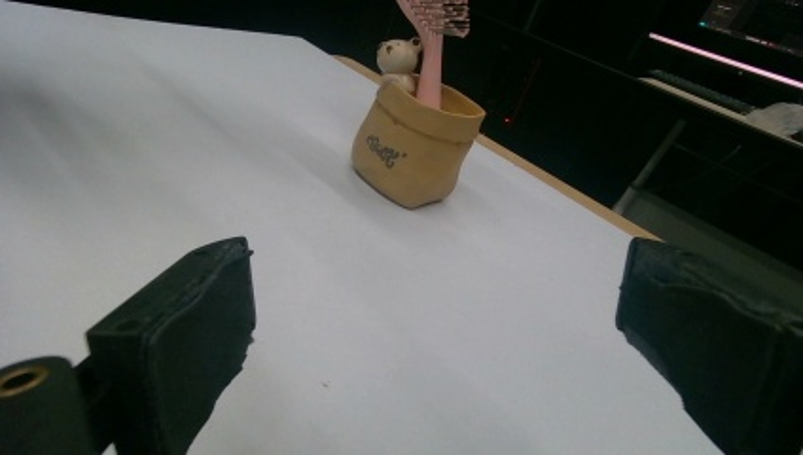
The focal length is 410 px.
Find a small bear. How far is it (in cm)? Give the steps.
Pixel: (396, 52)
Edge pixels: (378, 60), (415, 66)
Size in pixels = √((415 − 378)² + (66 − 60)²) = 37 px
Actual size ≈ 2.5 cm
Distance = focal length × actual size ÷ size in pixels = 410 × 2.5 ÷ 37 = 27.7 cm
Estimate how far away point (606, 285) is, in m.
0.30
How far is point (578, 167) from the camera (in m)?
1.67
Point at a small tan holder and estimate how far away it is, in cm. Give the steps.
Pixel: (413, 139)
Edge pixels: (365, 117), (461, 163)
Size in pixels = √((461 − 365)² + (163 − 117)²) = 106 px
Actual size ≈ 7.7 cm
Distance = focal length × actual size ÷ size in pixels = 410 × 7.7 ÷ 106 = 29.8 cm
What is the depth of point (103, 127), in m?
0.27
